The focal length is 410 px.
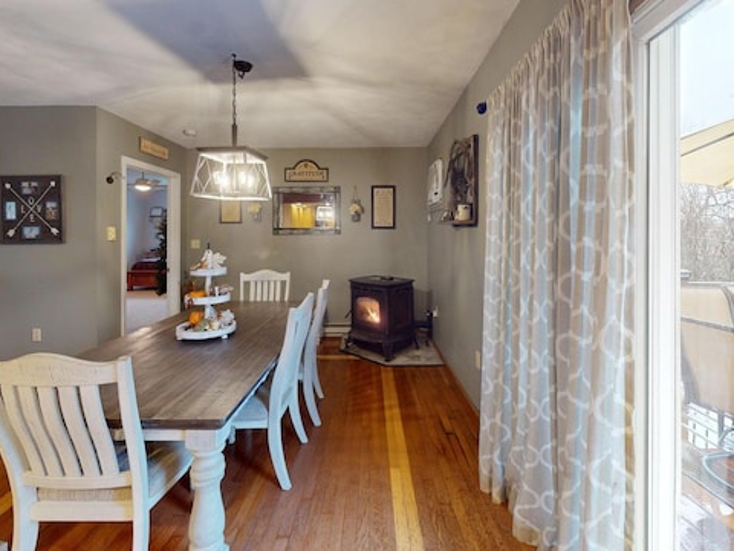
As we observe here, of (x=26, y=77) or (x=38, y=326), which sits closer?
(x=26, y=77)

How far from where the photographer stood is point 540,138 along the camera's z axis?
1.64 meters

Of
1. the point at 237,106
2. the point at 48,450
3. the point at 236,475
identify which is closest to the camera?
the point at 48,450

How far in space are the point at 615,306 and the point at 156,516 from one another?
208 cm

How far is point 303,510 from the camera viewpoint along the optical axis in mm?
1928

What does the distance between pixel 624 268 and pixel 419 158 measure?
4.36 meters

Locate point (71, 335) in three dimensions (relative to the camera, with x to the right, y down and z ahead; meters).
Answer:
(-2.73, 0.56, 3.82)

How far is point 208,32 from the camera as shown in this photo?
7.98 feet

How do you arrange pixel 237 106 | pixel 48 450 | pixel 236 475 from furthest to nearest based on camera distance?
pixel 237 106
pixel 236 475
pixel 48 450

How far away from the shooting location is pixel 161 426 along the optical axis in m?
1.34

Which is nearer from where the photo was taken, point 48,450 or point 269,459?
point 48,450

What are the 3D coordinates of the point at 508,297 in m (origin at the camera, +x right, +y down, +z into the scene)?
(0.69, 0.11, 2.00)

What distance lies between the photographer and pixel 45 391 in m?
1.22

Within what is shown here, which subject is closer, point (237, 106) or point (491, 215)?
point (491, 215)

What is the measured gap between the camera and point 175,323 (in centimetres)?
279

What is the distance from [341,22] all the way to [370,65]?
1.90ft

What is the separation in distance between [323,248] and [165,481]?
4070 mm

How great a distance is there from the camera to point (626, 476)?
4.20 feet

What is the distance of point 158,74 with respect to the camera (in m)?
3.03

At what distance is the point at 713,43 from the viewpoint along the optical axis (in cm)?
119

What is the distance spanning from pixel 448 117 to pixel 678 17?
290cm

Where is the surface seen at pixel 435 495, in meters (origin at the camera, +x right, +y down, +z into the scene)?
(0.34, 1.09, 2.04)

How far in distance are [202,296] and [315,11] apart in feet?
5.40
